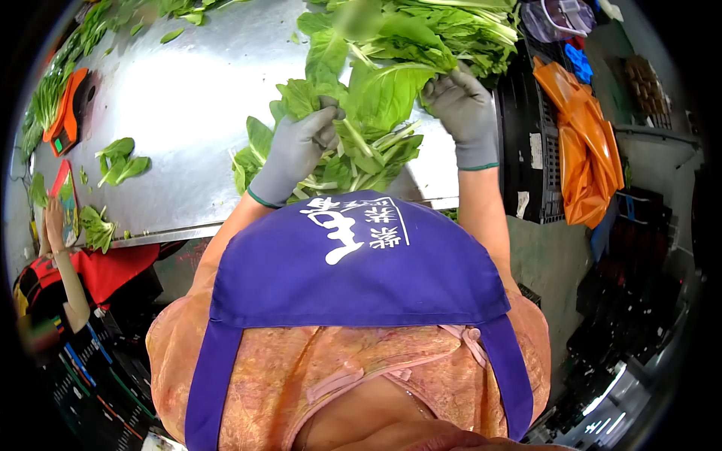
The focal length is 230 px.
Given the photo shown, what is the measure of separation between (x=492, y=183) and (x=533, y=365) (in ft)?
0.842

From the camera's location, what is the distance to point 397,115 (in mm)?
211

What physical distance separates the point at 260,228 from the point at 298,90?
17.4 cm

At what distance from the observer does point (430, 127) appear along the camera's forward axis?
18.15 inches

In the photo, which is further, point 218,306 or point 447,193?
point 447,193

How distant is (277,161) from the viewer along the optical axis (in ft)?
0.933

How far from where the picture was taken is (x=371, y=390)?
0.126 meters

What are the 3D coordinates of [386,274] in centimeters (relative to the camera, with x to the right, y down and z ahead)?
(2.3, 4.2, 18.5)

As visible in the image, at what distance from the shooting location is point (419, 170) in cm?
47.4

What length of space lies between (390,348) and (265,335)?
0.092 metres

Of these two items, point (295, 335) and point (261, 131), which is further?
point (261, 131)

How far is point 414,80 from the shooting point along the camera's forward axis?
0.695ft

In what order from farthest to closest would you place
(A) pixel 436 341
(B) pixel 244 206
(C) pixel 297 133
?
(B) pixel 244 206 → (C) pixel 297 133 → (A) pixel 436 341

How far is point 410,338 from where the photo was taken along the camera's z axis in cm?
13.8

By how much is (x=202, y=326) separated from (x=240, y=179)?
1.186ft

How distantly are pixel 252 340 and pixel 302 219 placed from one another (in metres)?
0.131

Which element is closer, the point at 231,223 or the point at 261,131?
the point at 231,223

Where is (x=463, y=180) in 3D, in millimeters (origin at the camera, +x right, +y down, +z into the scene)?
(161, -65, 322)

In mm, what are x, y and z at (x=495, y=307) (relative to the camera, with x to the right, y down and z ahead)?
(115, 69, 159)

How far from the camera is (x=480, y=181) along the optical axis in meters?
0.299

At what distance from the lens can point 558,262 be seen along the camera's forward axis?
193.4cm

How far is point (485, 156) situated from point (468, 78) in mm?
114

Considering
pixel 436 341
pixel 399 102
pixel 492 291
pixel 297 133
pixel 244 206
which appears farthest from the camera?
pixel 244 206
